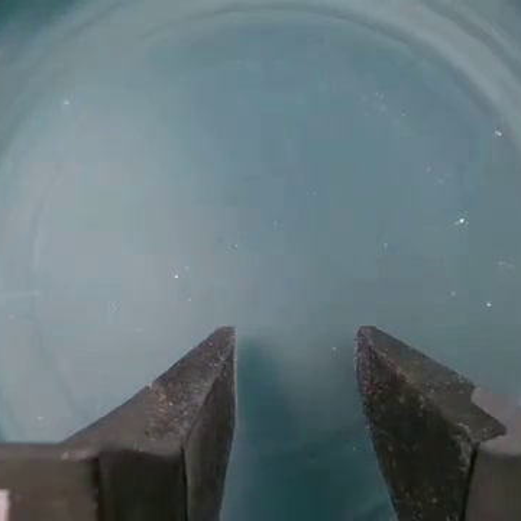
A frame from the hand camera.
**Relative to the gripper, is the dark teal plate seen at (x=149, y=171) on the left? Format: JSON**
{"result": true}

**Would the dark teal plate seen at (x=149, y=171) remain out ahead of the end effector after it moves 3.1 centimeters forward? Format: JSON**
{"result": true}

